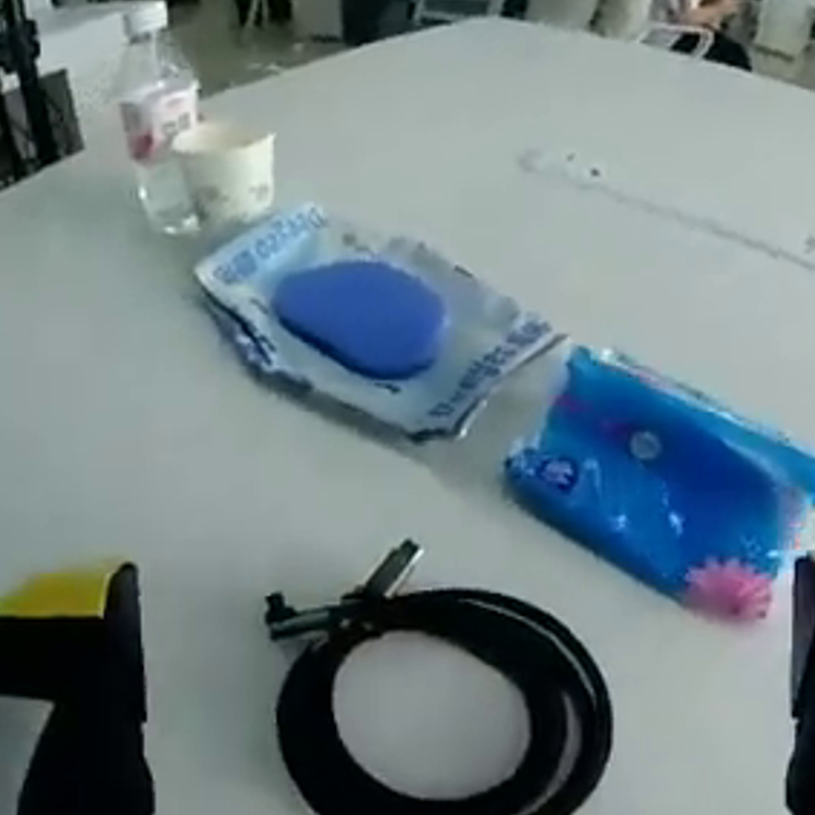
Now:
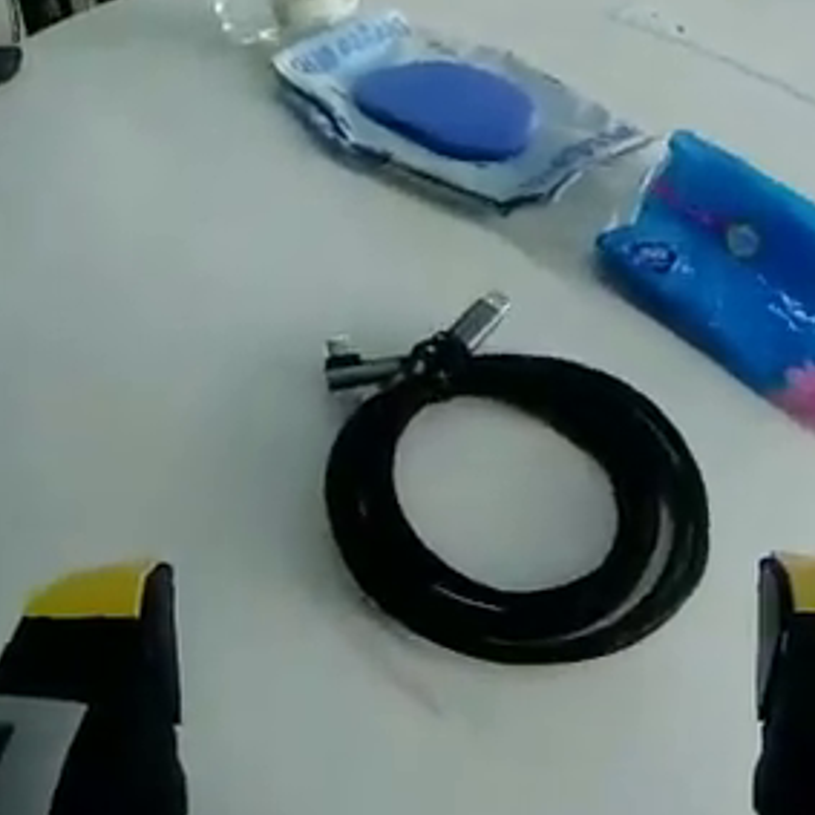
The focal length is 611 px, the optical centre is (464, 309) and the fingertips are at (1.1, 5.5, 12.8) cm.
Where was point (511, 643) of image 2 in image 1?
out of view
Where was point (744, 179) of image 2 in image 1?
[643, 392]
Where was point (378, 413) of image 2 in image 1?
[316, 659]
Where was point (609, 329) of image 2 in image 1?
[518, 549]
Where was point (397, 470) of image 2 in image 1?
[335, 705]
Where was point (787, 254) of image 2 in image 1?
[689, 458]
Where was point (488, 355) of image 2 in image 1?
[405, 595]
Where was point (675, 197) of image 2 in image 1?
[579, 409]
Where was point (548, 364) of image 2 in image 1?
[461, 596]
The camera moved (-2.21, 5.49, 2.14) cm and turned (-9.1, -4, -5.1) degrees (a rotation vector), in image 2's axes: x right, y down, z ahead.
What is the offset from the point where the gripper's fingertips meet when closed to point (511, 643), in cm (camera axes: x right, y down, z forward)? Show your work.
Same point in image 1: out of view, so can't triangulate
Depth ≈ 13.6 cm
Right of the camera ≈ 1.2 cm
Down from the camera ≈ 8.4 cm
From the fingertips = (right, down, depth) - fingertips = (1.2, 8.4, 13.6) - (1.1, 5.5, 12.8) = (0.1, 2.9, 0.8) cm
Would the fingertips close on that exact spot? no
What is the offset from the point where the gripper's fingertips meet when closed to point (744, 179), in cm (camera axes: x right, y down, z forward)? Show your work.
Same point in image 1: (643, 392)
Lens distortion: too large to triangulate
Depth ≈ 22.2 cm
Right of the camera ≈ 11.2 cm
Down from the camera ≈ -5.2 cm
From the fingertips = (right, down, depth) - fingertips = (11.2, -5.2, 22.2) - (1.1, 5.5, 12.8) = (10.1, -10.7, 9.4) cm
Would the fingertips close on that exact spot? no
